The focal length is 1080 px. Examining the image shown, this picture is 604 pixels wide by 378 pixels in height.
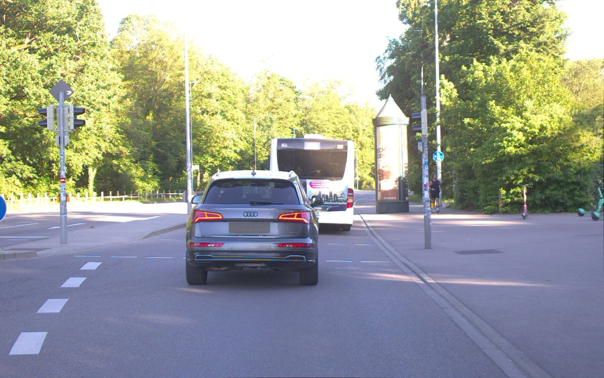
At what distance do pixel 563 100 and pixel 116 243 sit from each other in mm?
27348

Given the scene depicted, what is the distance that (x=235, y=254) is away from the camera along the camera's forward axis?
46.4 feet

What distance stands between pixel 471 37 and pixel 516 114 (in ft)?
62.8

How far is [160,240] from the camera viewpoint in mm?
24897

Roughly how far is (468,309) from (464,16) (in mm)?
53479

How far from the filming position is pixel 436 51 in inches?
2717

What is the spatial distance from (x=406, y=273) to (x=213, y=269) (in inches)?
139

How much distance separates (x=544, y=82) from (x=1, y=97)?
39.2 m

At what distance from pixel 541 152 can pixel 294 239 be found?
1192 inches

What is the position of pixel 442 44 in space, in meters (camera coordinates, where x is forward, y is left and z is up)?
(67.79, -8.98, 8.77)

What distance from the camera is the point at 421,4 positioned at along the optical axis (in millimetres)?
73407

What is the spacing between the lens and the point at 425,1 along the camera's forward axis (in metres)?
74.8

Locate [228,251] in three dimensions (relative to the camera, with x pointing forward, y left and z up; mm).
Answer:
(14114, 935, -857)

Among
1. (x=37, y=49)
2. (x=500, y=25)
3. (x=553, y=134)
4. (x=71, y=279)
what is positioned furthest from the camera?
(x=37, y=49)

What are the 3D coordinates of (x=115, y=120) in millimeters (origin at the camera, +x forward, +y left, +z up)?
(74689, 12754, 4459)

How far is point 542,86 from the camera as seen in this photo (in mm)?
46408

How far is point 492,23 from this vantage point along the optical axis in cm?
6515

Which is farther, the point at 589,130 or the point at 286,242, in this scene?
the point at 589,130

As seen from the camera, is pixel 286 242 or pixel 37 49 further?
pixel 37 49

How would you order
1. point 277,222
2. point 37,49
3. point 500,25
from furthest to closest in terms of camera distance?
point 37,49 → point 500,25 → point 277,222

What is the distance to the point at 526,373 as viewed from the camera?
822cm

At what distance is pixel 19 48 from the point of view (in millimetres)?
67965

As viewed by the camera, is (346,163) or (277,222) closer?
(277,222)
